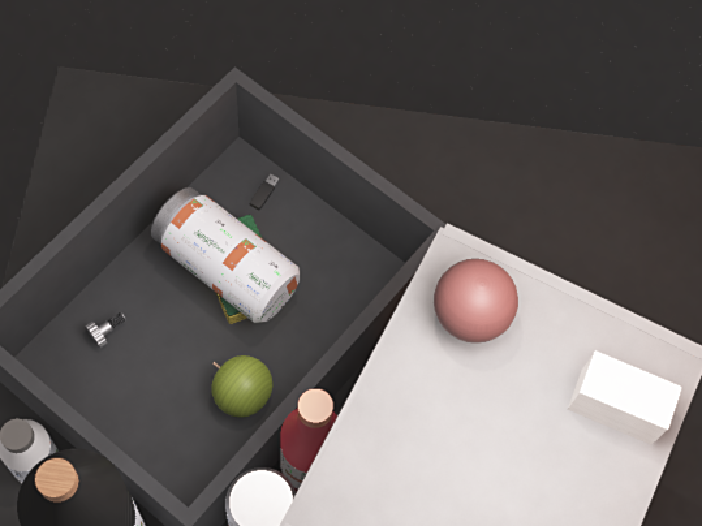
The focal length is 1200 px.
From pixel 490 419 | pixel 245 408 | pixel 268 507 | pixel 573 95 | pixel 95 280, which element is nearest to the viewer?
pixel 490 419

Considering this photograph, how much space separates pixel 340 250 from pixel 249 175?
0.141 m

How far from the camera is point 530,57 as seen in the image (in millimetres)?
2213

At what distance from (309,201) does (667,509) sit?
1.689 ft

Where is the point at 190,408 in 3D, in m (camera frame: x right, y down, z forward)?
(-0.168, 0.153, 1.265)

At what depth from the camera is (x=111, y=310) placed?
1304 millimetres

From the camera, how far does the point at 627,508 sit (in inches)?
36.17

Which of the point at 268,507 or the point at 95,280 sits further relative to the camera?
the point at 95,280

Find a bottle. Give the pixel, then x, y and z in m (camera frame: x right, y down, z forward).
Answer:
[81,508], at (-0.212, 0.193, 0.947)

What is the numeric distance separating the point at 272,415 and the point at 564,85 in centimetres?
124.0

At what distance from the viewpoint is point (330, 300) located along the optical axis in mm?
1323

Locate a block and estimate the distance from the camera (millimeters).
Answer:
[624,399], 907 millimeters

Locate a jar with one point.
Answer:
[225, 254]

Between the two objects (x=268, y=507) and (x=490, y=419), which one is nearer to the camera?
(x=490, y=419)

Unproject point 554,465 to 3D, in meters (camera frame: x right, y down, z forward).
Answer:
(0.157, 0.157, 0.929)

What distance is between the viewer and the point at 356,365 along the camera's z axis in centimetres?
127.3

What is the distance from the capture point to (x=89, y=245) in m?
1.252

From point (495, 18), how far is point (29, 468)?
1.395 m

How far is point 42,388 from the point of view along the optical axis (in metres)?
1.144

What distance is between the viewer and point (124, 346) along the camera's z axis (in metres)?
1.288
